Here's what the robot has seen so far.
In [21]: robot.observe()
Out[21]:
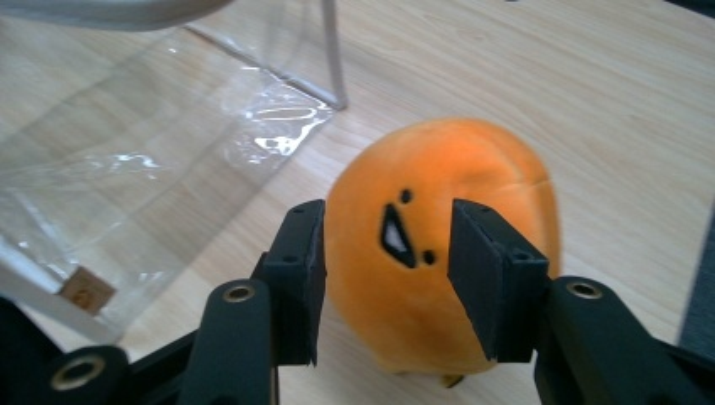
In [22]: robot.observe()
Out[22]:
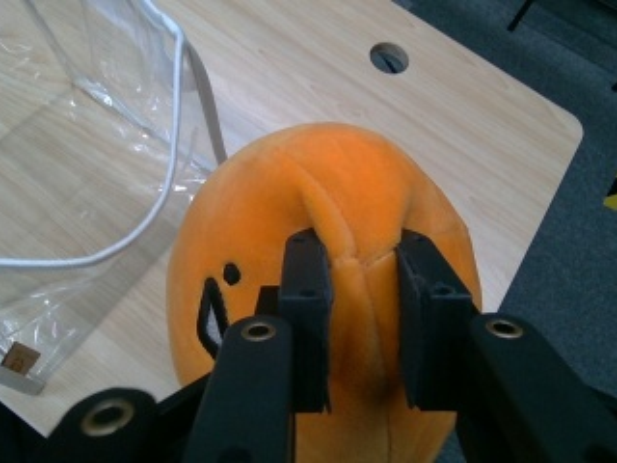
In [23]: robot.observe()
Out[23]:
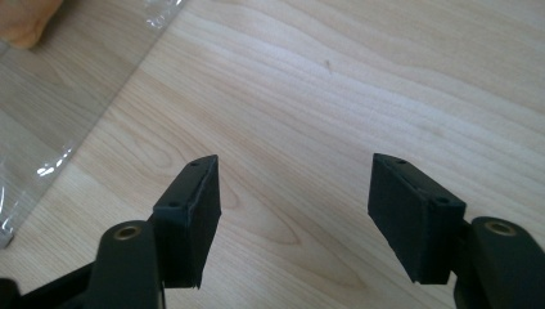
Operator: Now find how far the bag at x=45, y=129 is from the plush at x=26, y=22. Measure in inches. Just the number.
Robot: 2.8
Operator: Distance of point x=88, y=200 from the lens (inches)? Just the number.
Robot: 6.8
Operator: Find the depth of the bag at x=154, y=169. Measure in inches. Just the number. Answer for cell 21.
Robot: 11.4
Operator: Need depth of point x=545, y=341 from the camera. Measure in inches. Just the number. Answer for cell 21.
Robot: 2.8
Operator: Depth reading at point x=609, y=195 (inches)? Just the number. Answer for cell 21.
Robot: 11.3
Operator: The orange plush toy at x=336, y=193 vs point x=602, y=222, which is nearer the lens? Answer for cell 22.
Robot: orange plush toy at x=336, y=193
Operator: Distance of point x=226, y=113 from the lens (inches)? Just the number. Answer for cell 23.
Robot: 6.9
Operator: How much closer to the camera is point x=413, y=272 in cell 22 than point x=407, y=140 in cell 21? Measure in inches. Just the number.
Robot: 3.3
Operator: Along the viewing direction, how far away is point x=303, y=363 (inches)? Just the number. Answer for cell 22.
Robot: 3.0
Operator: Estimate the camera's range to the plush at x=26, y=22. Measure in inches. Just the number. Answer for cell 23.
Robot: 7.3
